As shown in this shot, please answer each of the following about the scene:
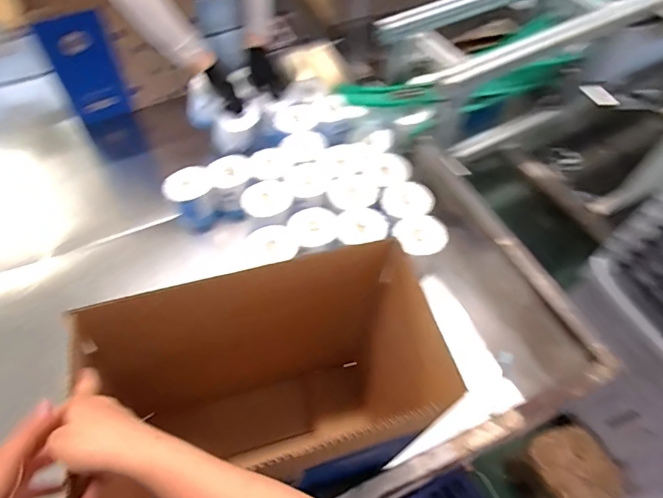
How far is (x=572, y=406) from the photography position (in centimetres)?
142.1

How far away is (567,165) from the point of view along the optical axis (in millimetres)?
2448

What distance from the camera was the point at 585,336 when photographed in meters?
0.838

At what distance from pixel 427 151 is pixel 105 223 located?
83.1cm

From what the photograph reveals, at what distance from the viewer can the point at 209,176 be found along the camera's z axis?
1049 mm

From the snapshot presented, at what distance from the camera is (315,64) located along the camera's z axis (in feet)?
5.355

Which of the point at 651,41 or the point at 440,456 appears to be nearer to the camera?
the point at 440,456

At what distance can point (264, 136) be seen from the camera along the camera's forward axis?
3.945 feet

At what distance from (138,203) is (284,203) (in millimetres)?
410

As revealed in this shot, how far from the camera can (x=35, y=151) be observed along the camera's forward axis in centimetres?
124.7

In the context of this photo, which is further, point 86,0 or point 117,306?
point 86,0

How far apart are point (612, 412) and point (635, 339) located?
0.249 meters

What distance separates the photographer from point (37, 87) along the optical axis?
1.443 m

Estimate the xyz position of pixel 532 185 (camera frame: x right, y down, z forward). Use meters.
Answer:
(0.970, -0.307, 2.313)

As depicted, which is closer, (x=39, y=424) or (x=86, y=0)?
(x=39, y=424)

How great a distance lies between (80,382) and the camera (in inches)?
16.74

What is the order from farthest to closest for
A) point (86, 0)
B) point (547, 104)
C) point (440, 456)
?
1. point (547, 104)
2. point (86, 0)
3. point (440, 456)

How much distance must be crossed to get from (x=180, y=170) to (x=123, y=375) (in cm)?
53.2

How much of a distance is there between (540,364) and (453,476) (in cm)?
67.8

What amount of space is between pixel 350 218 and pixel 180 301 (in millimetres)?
551

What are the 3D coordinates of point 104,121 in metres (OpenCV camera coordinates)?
(-0.706, -0.394, 1.373)

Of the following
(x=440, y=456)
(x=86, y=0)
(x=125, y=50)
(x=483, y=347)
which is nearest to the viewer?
(x=440, y=456)

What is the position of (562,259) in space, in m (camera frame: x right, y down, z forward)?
(1.154, 0.055, 2.391)
